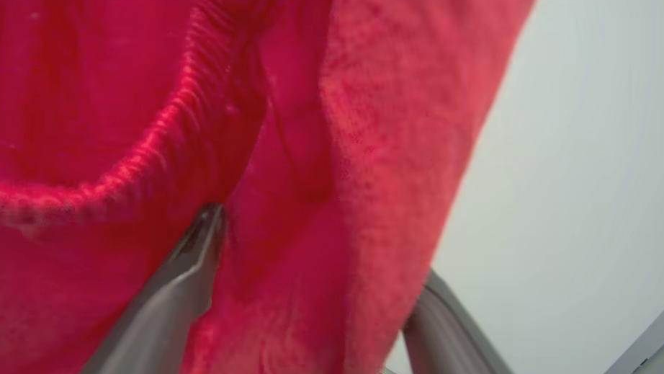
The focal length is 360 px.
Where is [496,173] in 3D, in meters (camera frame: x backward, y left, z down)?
(-0.571, -0.246, -0.021)

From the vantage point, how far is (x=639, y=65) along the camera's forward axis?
18.94 inches

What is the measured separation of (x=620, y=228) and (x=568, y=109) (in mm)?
185

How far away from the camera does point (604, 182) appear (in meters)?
0.53

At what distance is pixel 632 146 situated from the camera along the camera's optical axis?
0.51m

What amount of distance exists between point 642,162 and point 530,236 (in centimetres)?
16.8

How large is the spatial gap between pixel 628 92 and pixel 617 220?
0.577ft

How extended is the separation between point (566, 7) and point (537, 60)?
0.07 m

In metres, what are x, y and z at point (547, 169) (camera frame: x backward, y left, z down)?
(-0.549, -0.308, -0.025)

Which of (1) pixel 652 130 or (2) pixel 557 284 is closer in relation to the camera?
(1) pixel 652 130

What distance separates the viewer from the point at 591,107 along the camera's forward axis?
511mm

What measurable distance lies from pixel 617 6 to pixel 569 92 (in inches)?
4.36

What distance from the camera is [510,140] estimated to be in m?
0.55

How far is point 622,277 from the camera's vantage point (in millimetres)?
559

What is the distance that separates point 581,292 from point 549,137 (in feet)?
0.81

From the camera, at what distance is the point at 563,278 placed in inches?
22.92

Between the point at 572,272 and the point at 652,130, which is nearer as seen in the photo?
the point at 652,130

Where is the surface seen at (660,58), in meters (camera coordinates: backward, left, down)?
(-0.473, -0.404, -0.160)

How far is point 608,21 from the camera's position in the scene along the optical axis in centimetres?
47.4

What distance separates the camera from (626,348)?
582 millimetres
